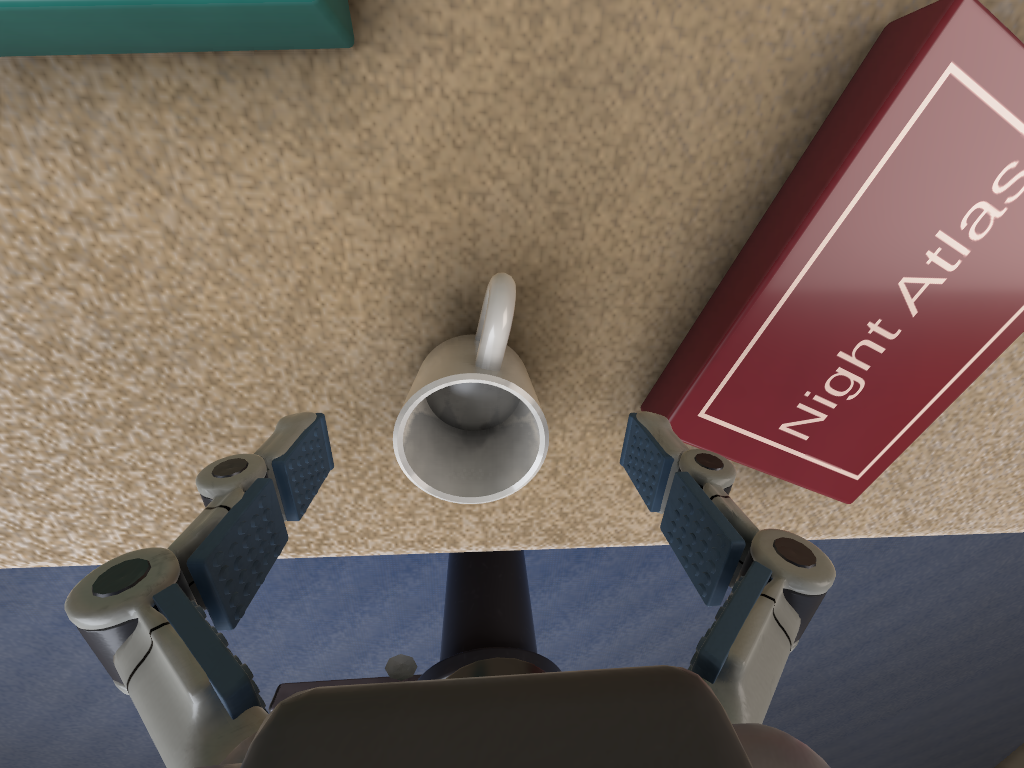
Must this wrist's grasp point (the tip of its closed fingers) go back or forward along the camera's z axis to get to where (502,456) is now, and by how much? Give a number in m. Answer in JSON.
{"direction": "forward", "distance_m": 0.056}

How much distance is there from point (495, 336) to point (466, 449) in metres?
0.081

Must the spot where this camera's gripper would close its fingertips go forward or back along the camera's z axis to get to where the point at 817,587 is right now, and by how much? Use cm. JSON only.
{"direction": "back", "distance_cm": 6.3}

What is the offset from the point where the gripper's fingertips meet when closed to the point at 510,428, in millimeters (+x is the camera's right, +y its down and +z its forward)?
(10, 5, 71)

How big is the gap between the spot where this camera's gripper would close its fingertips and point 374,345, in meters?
0.097

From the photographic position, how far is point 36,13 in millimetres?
113

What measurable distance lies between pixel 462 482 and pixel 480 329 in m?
0.074

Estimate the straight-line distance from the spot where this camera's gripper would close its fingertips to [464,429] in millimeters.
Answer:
84

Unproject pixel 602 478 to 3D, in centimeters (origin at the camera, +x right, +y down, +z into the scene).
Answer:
(6.0, 6.3, 25.2)

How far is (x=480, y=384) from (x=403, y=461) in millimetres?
65

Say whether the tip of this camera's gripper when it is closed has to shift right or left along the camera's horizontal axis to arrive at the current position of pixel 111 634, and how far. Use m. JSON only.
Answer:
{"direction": "left", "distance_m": 0.058}

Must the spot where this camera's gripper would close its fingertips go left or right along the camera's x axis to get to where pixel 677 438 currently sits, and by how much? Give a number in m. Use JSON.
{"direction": "right", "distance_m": 0.065}

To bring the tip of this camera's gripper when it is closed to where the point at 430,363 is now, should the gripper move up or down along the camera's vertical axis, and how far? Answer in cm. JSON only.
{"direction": "up", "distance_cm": 2.9}

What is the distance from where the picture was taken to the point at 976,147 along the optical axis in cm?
15.5

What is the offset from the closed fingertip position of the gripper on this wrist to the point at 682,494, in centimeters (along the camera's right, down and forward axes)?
(5.7, 1.0, -3.6)

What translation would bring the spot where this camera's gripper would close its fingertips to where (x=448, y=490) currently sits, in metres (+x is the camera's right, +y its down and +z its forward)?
(-0.018, 0.029, 0.035)

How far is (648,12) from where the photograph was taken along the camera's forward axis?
152mm

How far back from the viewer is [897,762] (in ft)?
9.213

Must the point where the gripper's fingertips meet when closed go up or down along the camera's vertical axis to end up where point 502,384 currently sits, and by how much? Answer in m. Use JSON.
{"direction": "up", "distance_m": 0.019}

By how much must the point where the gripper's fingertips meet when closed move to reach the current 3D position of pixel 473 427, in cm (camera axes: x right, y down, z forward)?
(-1.1, 0.6, 8.2)
